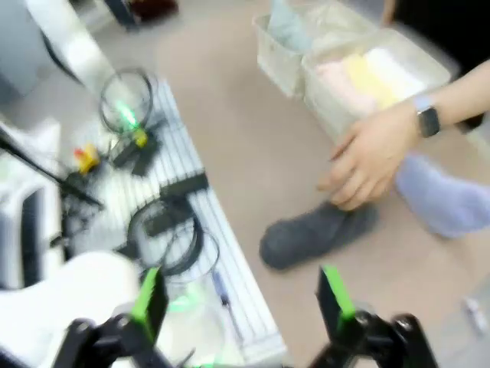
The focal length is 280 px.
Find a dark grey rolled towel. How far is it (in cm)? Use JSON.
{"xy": [318, 233], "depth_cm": 43.0}
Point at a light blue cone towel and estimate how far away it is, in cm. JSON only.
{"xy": [444, 204], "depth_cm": 36.7}
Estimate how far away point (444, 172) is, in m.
0.49
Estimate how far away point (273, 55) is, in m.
0.64
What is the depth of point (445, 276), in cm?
40.6
